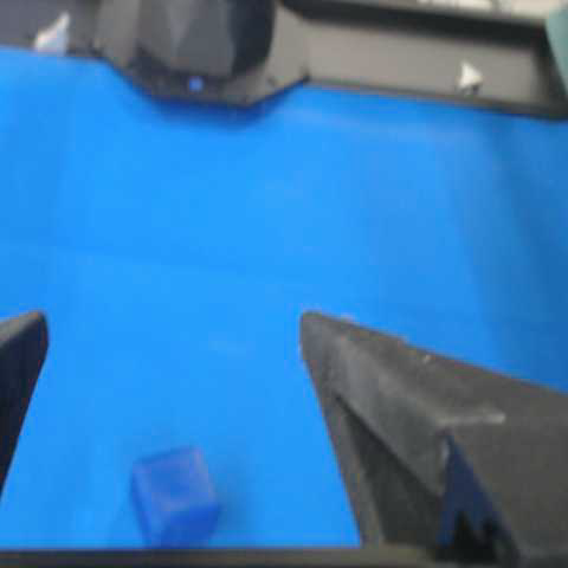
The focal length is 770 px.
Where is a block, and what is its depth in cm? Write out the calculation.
Position in the image: (174, 497)
Edges: (136, 512), (214, 488)
Size in the image = sqrt((214 - 136)^2 + (512 - 488)^2) = 82 px
Real size ≈ 4.5 cm
Distance from the camera = focal length * real size / size in the image = 770 * 4.5 / 82 = 42.3 cm
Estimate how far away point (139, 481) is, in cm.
40.6
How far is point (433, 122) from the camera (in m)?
0.71
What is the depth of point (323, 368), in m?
0.14
